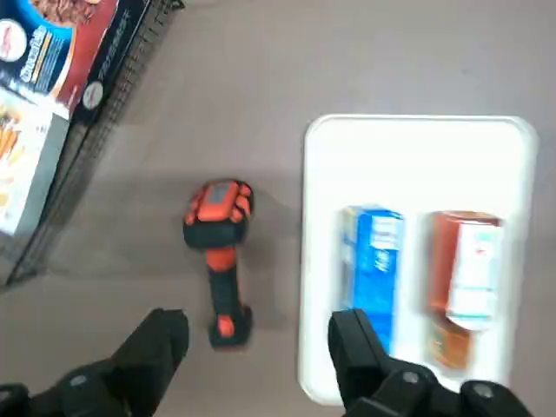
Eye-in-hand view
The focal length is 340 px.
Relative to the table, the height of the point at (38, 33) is 5.5 cm.
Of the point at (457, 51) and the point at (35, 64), the point at (457, 51) is lower.
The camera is 42.4 cm above the table.
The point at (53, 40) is 5.5 cm above the table.
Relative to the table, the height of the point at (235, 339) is 7.1 cm.
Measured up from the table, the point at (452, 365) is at 4.5 cm.
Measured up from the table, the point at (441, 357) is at 4.0 cm.
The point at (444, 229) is 3.7 cm above the table.
